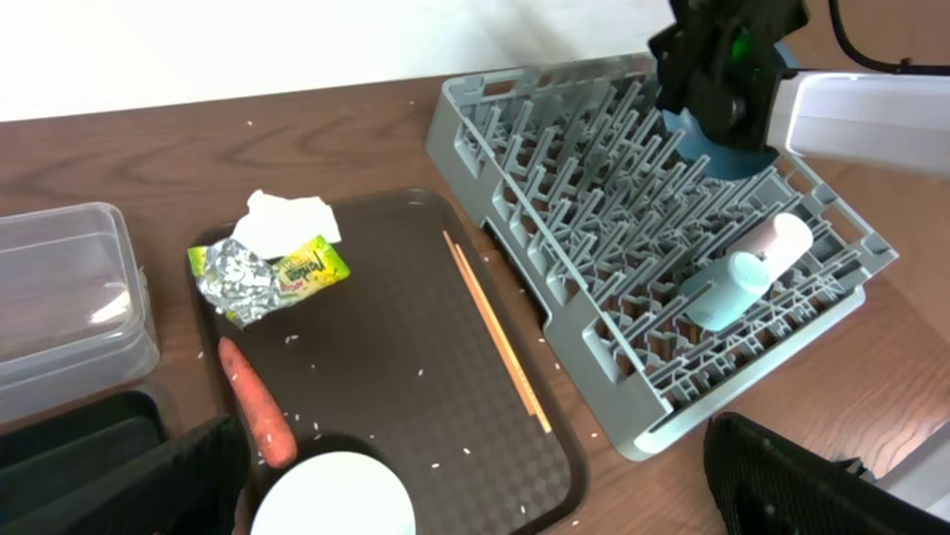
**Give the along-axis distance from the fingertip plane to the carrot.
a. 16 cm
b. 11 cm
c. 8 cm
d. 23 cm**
d

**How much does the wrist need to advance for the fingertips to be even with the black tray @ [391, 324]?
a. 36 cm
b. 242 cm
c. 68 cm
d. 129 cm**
a

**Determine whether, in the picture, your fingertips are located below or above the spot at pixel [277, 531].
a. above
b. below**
a

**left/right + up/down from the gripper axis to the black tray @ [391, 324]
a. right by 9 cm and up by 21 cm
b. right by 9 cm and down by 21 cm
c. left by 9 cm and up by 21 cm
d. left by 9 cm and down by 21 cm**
d

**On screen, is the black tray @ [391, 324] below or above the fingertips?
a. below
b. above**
b

